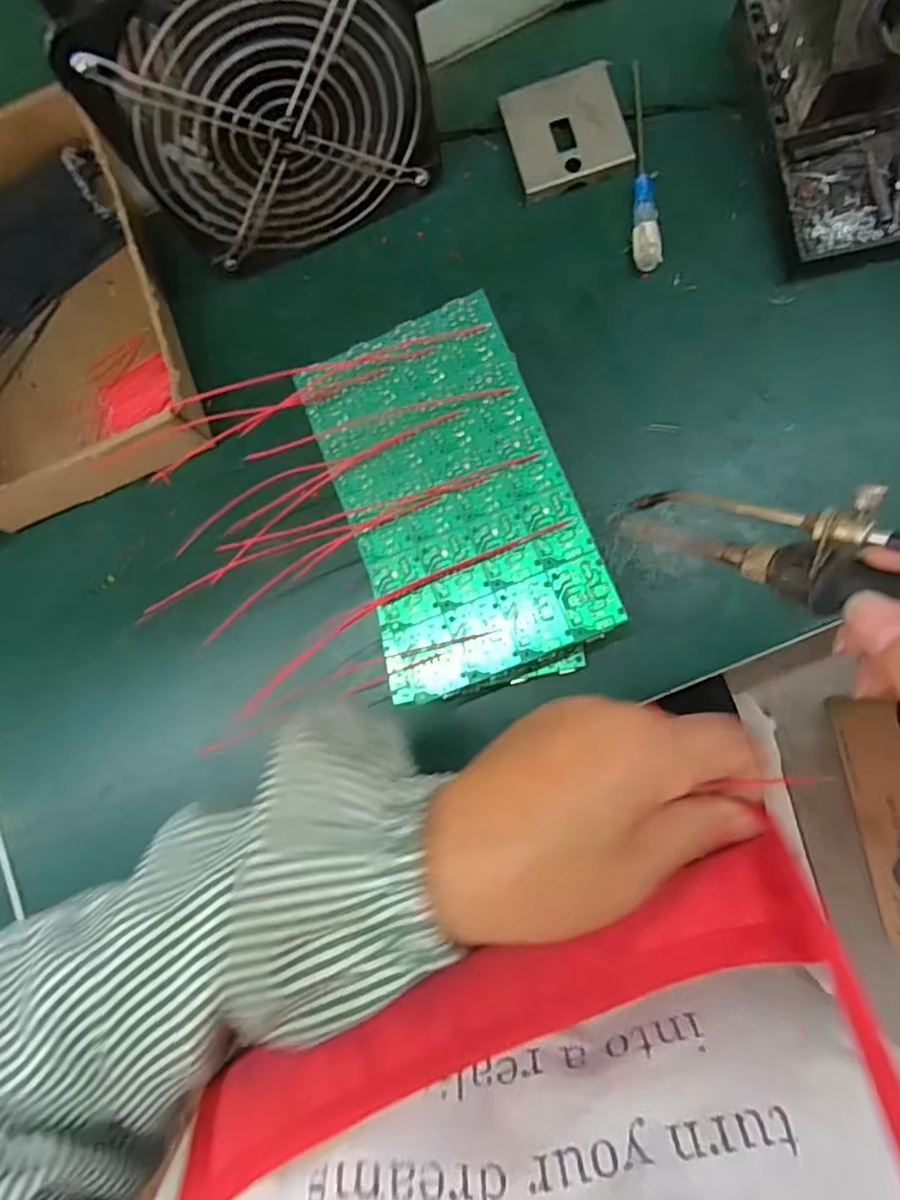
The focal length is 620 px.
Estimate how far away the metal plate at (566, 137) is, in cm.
35.5
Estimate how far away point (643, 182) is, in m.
0.34
